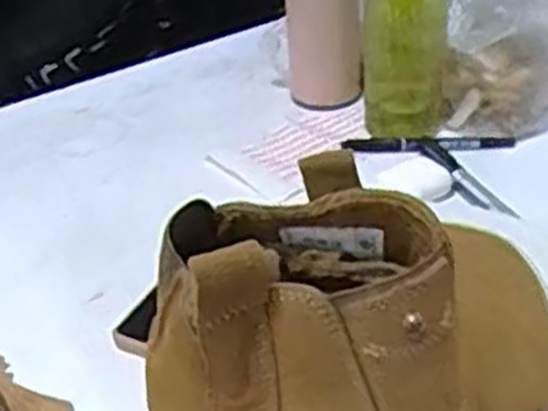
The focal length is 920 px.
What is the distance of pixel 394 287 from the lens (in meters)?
0.312

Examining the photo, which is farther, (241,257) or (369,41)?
(369,41)

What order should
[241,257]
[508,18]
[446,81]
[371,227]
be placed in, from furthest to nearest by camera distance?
[446,81] > [508,18] > [371,227] > [241,257]

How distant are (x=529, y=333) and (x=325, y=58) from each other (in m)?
0.436

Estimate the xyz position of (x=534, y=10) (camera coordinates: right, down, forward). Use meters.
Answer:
(0.212, -0.159, 0.739)

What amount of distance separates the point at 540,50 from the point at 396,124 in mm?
137

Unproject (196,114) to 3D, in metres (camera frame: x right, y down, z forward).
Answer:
(-0.075, -0.088, 0.885)

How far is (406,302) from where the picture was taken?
31.3 cm

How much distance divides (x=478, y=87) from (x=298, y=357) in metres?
0.513

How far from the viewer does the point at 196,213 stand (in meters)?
0.346

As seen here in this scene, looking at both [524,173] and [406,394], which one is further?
[524,173]

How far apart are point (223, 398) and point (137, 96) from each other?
590 mm

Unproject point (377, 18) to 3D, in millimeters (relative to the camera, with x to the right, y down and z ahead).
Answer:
(88, -160, 780)

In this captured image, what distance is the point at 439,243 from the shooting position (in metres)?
0.322

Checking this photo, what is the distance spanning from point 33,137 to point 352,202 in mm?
620

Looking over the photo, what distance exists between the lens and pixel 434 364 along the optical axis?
12.68 inches

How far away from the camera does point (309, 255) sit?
1.144 ft

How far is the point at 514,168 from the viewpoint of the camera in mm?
744

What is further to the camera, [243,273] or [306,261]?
[306,261]

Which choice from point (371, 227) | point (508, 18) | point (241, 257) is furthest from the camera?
point (508, 18)

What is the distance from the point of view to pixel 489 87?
0.786 meters

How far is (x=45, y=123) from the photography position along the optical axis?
890mm

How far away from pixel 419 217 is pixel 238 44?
27.01 inches
